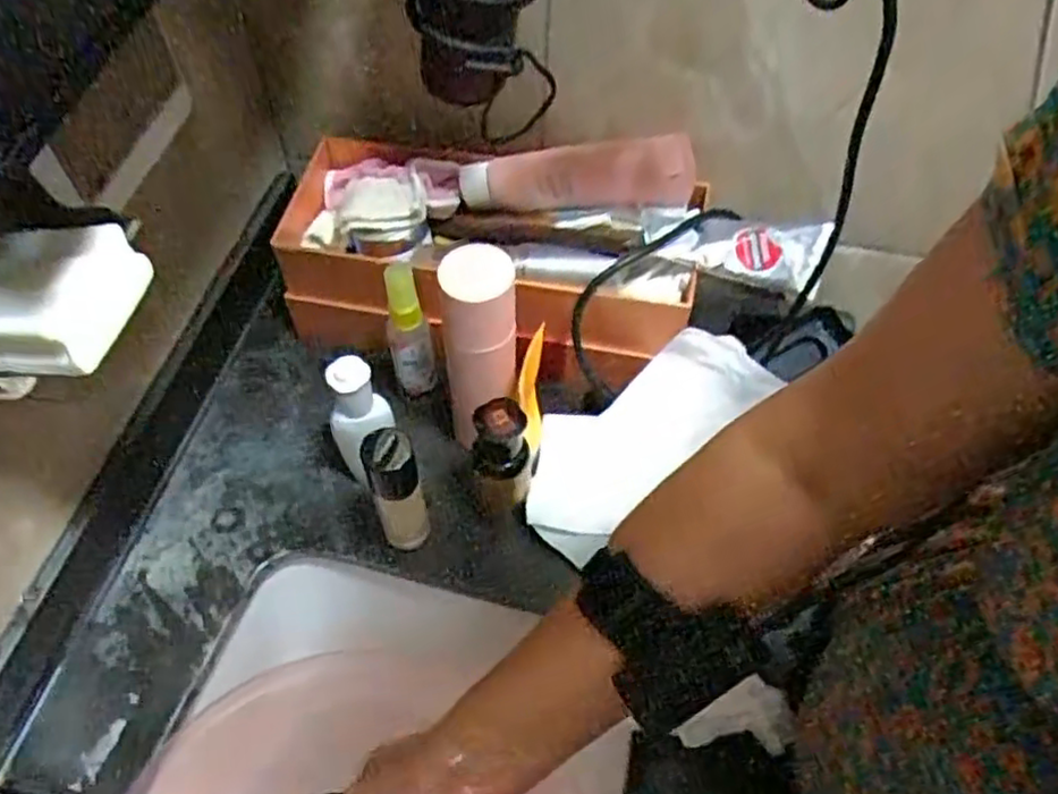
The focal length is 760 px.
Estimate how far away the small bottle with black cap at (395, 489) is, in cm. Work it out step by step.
Opposite edges: (380, 428), (412, 551)
Actual span ≈ 8.7 cm
Apparent span = √((412 − 380)² + (551 − 428)²) = 127 px
Distance from the camera = focal length × actual span ÷ apparent span = 760 × 8.7 ÷ 127 = 52.1 cm
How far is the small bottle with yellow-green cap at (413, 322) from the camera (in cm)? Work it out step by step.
Opposite edges: (392, 262), (421, 396)
Actual span ≈ 10.3 cm
Apparent span = √((421 − 392)² + (396 − 262)²) = 137 px
Distance from the camera = focal length × actual span ÷ apparent span = 760 × 10.3 ÷ 137 = 57.1 cm
